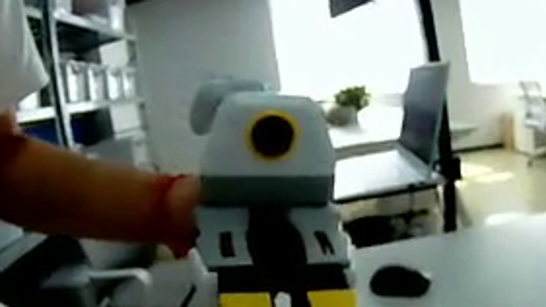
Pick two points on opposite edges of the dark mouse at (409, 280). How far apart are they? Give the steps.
Actual span ≈ 9.2 cm
Opposite edges: (372, 280), (430, 280)
Span in the image = 430 − 372 = 58 px
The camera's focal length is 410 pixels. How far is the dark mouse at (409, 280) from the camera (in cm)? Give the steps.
Distance from the camera = focal length × actual span / span in the image = 410 × 9.2 / 58 = 65.0 cm
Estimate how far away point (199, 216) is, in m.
0.224
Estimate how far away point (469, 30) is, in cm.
408.6
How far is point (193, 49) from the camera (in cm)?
399.4
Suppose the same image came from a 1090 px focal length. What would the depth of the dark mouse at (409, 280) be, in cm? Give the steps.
Distance from the camera = focal length × actual span / span in the image = 1090 × 9.2 / 58 = 172.9 cm
